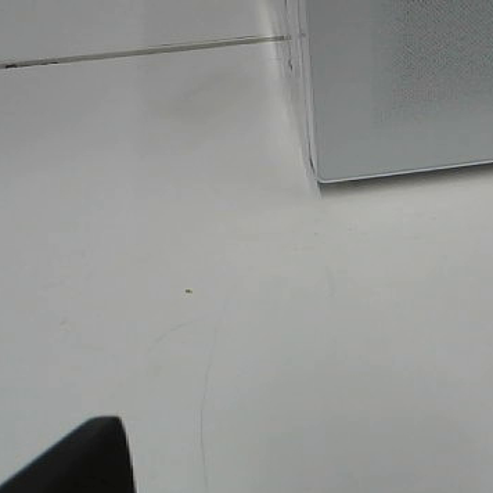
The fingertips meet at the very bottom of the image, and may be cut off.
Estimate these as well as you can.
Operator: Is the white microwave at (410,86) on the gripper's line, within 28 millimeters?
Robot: no
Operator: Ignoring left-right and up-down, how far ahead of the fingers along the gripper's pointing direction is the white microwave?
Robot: 397 millimeters
